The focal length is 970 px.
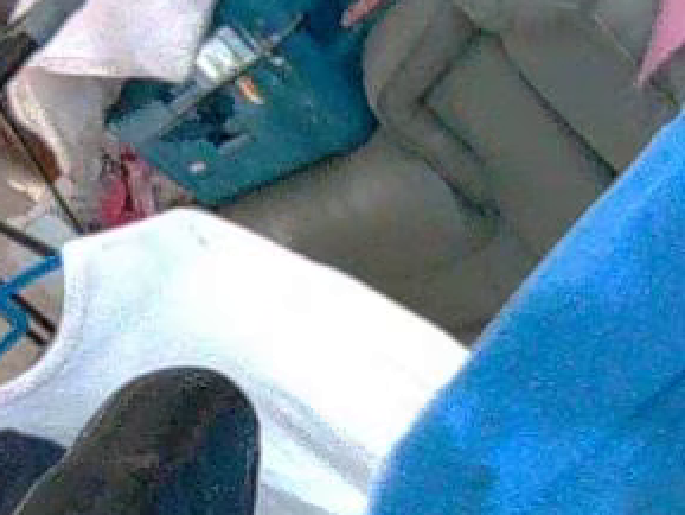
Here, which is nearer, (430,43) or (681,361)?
(681,361)

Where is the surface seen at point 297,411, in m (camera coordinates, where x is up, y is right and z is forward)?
(-0.118, -0.034, 0.737)

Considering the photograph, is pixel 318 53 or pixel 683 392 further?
pixel 318 53

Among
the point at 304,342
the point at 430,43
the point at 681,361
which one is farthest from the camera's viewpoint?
the point at 430,43

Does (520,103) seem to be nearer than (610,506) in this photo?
No

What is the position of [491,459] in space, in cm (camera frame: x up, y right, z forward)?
(-3.3, 2.4, 15.2)

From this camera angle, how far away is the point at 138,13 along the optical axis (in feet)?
3.968

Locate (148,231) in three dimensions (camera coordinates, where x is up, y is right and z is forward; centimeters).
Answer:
(1.6, -13.5, 72.0)

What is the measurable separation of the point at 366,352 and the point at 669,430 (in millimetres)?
594

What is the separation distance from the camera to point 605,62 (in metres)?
0.963

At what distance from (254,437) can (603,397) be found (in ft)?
0.230

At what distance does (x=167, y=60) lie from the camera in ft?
3.966

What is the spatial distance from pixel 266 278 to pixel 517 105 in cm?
47.7

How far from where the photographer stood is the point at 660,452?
0.497ft

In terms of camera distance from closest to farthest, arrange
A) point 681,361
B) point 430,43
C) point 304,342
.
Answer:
1. point 681,361
2. point 304,342
3. point 430,43

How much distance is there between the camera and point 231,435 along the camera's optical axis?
95 millimetres

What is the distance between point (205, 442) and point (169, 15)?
1169 millimetres

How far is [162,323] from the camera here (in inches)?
28.55

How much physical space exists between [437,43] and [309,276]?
43.9cm

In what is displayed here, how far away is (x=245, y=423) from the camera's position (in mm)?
100

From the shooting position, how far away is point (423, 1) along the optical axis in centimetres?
107.3

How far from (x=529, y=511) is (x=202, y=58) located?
1.185 m

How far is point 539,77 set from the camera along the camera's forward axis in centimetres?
104.1
